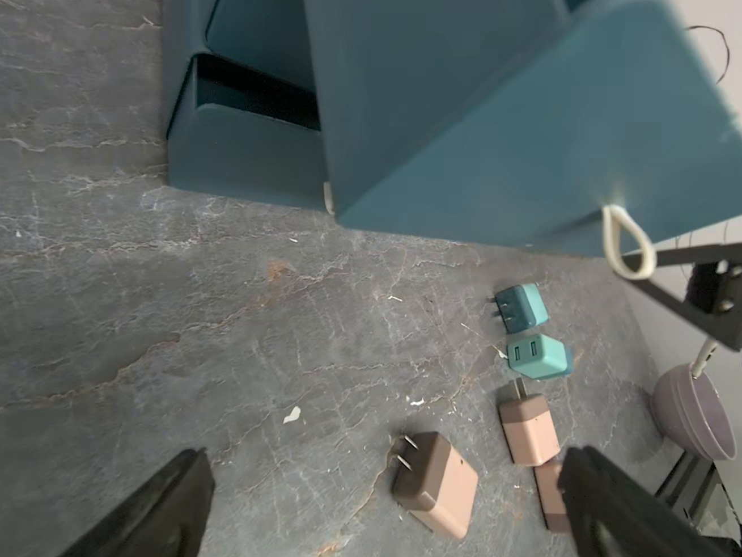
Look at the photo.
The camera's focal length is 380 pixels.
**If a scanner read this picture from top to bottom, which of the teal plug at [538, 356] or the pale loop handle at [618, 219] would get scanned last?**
the teal plug

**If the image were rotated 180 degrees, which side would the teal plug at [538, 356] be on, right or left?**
left

